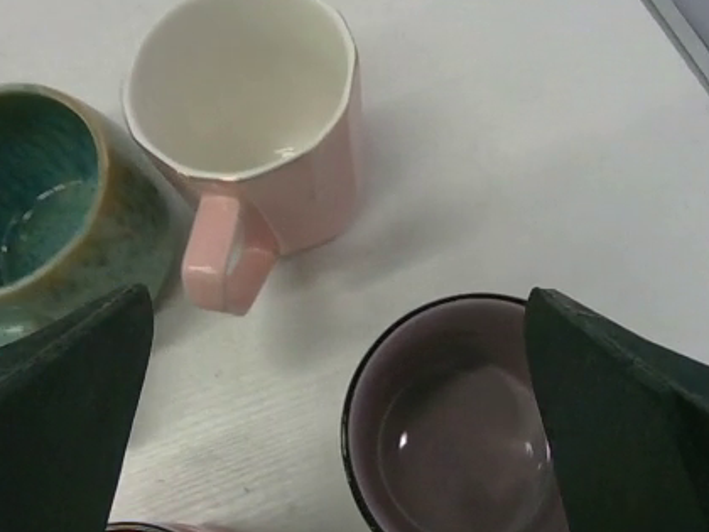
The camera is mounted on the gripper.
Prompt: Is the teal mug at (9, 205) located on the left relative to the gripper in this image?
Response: Yes

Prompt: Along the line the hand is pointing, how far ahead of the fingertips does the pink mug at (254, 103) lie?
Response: 12.5 cm

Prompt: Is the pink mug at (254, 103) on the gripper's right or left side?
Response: Left

